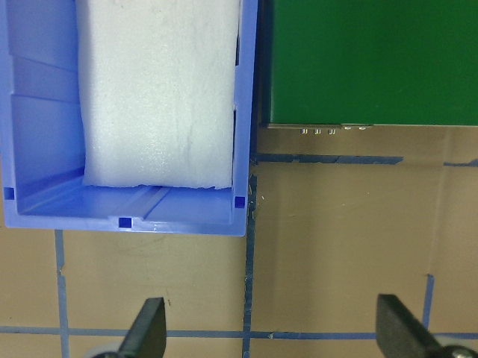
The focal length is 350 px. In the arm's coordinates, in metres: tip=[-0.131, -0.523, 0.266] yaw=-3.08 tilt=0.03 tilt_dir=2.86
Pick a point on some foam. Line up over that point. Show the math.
Foam: pixel (157, 59)
Going straight down, the gripper lands at: (245, 199)
Offset right in the picture ≈ -0.093 m
Offset up in the picture ≈ 0.162 m
Picture right, in the arm's axes = (cos(yaw), sin(yaw)) = (cos(-3.08), sin(-3.08)) = (-0.998, -0.062)
Picture up, in the arm's axes = (-sin(yaw), cos(yaw)) = (0.062, -0.998)
Move = offset right × picture right + offset up × picture up = -0.093 × (-0.998, -0.062) + 0.162 × (0.062, -0.998) = (0.103, -0.156) m
Goal = tip + move = (-0.131, -0.523) + (0.103, -0.156) = (-0.028, -0.679) m
Distance to move = √(0.103² + (-0.156)²) = 0.187 m
Lined up already (within 0.02 m)? 0.187 ≥ 0.02, so no
